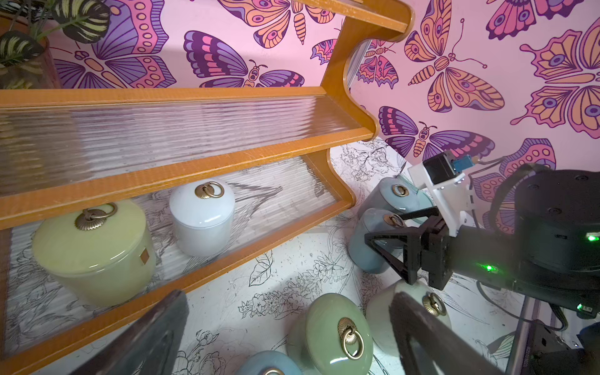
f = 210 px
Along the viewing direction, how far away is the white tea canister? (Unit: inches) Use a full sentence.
The scene depth at the white tea canister is 9.3 inches.
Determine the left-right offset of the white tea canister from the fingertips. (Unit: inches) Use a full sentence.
Laterally, the white tea canister lies away from the gripper tips by 3.9 inches left.
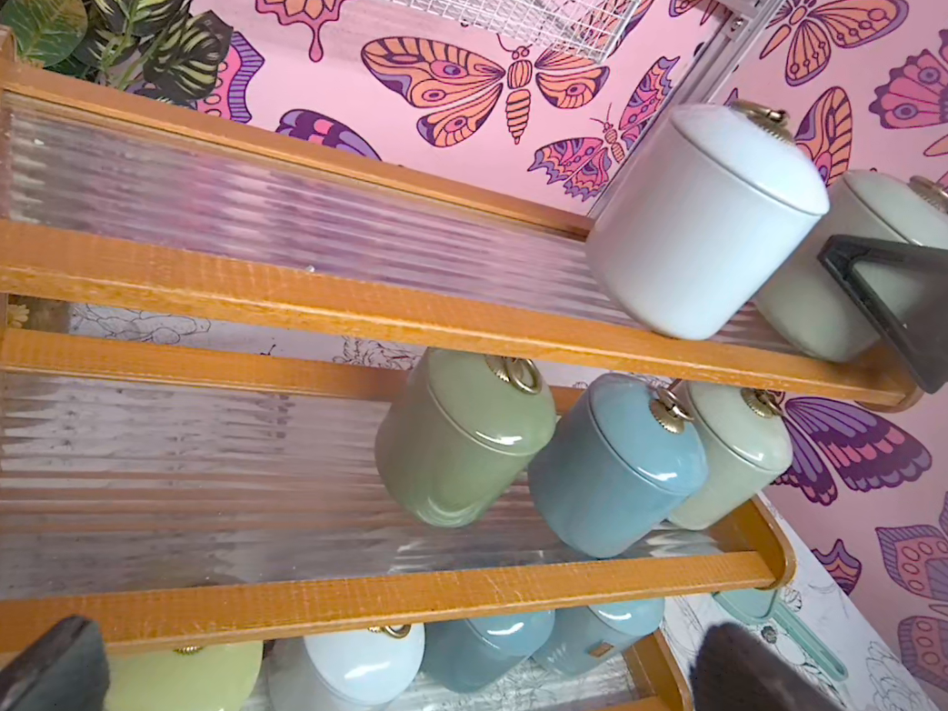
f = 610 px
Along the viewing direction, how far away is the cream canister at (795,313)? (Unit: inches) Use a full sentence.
The scene depth at the cream canister at (795,313) is 13.2 inches.
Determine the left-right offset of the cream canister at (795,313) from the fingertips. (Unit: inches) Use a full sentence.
Laterally, the cream canister at (795,313) lies away from the gripper tips by 8.5 inches right.
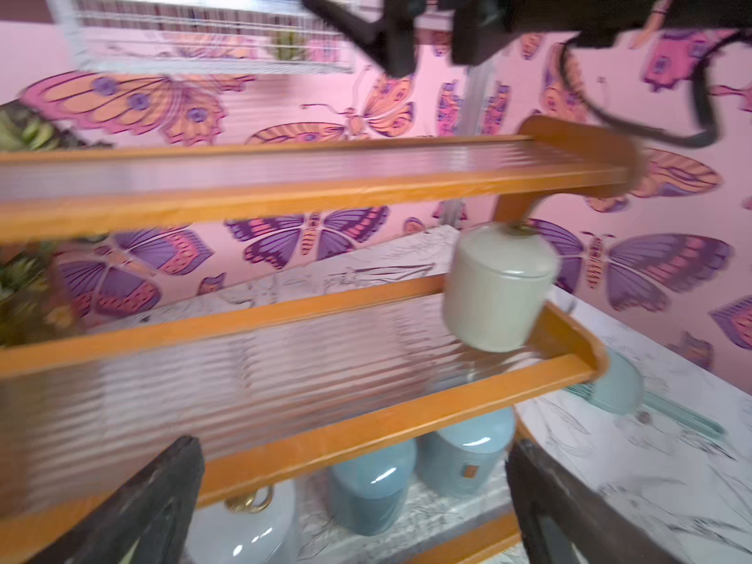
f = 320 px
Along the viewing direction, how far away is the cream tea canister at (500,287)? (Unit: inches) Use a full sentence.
The scene depth at the cream tea canister at (500,287) is 8.9 inches.
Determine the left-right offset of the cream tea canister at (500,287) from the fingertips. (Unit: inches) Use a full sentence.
Laterally, the cream tea canister at (500,287) lies away from the gripper tips by 4.1 inches right.
